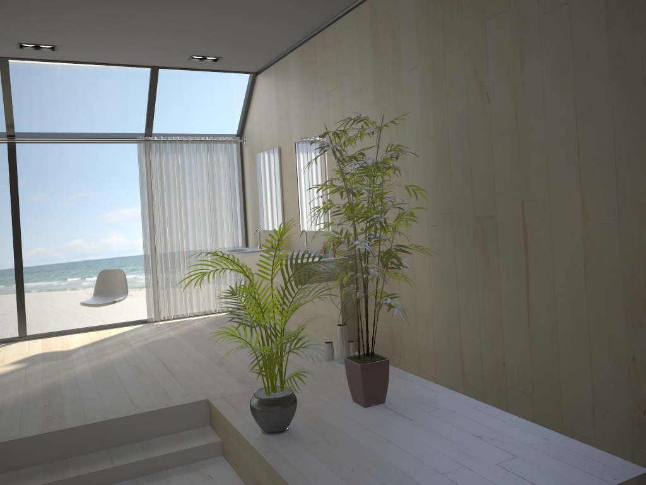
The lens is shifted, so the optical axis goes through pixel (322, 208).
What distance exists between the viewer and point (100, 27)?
4531mm

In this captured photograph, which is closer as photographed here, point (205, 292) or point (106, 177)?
point (205, 292)

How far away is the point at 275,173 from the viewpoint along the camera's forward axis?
19.4 feet

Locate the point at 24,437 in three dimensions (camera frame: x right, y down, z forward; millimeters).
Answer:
(-1681, 1284, 3143)

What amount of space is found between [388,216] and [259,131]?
8.94ft

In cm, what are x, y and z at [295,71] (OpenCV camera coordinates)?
(-26, -132, 537)

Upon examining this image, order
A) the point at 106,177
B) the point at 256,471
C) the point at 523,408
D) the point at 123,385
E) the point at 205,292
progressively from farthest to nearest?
the point at 106,177 > the point at 205,292 > the point at 123,385 > the point at 523,408 > the point at 256,471

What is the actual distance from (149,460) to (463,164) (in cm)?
249

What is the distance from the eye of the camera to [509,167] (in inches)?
118

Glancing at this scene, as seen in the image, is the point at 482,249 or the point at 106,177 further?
the point at 106,177

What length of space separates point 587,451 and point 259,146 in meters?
4.62

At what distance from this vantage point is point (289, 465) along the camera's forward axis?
261 cm

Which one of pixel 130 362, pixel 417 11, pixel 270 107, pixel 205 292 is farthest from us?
pixel 205 292

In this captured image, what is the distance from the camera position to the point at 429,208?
143 inches

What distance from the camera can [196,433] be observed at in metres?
3.49

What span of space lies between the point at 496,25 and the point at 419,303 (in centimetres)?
182

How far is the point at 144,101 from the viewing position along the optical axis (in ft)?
52.8

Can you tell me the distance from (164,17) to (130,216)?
1241 centimetres

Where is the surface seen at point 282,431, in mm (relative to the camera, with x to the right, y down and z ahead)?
(-214, 1186, 2976)

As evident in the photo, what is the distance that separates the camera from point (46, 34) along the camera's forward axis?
15.2ft

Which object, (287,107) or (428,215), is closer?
(428,215)

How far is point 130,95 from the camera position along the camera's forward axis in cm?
1599

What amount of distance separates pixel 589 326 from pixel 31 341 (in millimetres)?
5284
